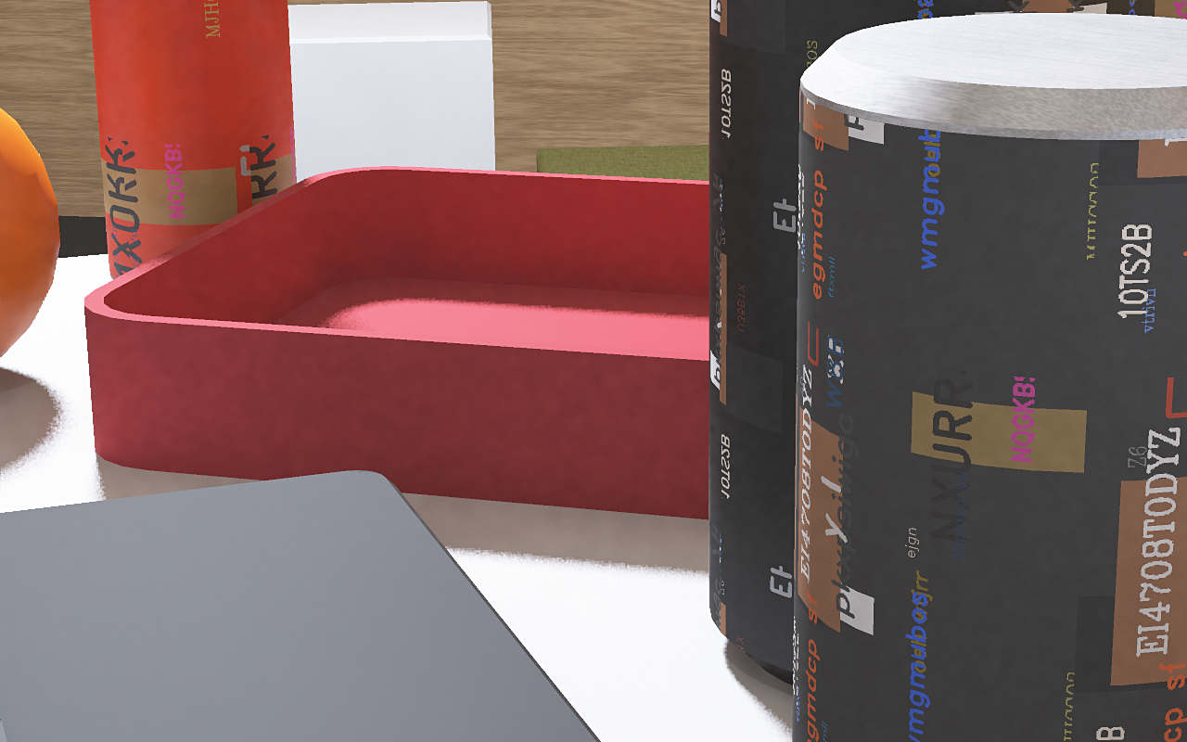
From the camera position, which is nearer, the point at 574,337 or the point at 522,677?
the point at 522,677

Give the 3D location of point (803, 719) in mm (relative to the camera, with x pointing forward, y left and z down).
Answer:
(315, -27, 46)

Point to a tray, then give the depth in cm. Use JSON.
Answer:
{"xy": [426, 387], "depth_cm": 49.9}

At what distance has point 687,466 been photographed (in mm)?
487

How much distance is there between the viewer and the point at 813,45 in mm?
370

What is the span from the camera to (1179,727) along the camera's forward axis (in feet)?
0.946

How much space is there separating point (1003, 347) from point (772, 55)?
11.2 centimetres

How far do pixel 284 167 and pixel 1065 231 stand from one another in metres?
0.415

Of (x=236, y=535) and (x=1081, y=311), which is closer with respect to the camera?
(x=1081, y=311)

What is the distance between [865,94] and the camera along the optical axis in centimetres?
28.2

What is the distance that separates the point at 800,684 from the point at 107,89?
0.384 metres

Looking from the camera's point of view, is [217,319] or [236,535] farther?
[217,319]

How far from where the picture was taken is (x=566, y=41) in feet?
11.222

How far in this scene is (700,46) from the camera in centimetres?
338.9

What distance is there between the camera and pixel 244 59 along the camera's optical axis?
64.0cm

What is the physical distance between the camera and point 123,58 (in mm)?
638

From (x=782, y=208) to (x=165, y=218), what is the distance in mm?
303

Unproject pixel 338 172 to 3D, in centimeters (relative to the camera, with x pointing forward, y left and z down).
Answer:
(65.8, 6.9, -5.4)
